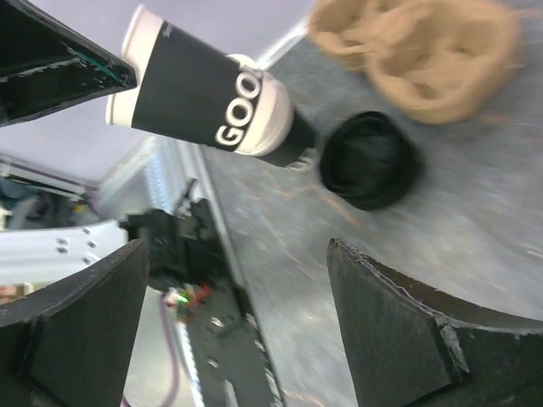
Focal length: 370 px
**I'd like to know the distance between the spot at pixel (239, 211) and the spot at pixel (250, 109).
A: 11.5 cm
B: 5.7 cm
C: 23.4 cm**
C

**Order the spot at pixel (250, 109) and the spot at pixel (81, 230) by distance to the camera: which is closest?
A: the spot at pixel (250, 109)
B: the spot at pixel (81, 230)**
A

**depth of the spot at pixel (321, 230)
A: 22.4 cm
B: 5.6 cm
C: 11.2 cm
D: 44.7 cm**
D

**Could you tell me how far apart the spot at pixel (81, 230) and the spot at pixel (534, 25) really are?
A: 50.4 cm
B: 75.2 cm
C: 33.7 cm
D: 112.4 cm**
A

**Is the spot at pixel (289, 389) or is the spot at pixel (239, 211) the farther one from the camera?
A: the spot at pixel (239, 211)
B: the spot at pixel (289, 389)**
A

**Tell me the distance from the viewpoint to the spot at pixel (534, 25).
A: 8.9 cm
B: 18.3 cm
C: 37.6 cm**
C

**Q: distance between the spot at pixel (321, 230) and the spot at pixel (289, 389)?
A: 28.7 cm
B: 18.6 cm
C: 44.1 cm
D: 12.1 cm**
B

